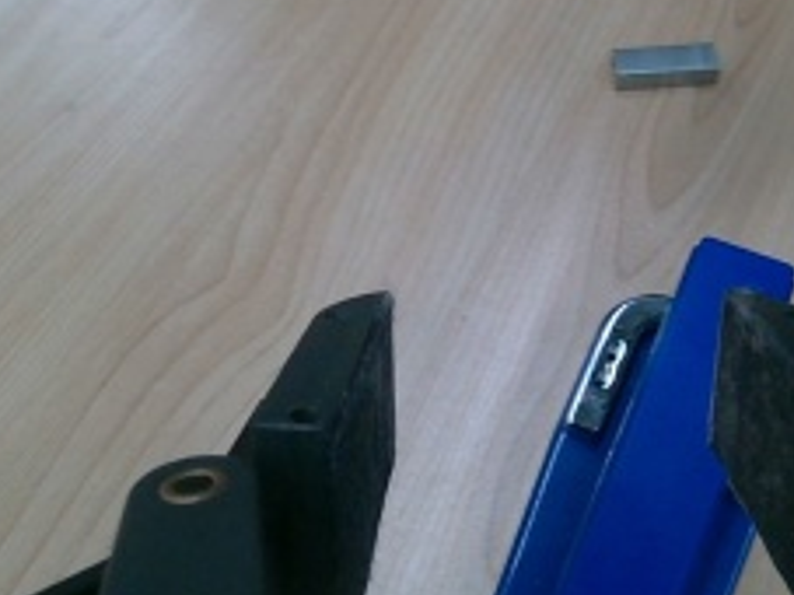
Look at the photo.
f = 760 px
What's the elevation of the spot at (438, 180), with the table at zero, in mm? 0
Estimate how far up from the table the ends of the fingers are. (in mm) 104
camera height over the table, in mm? 209
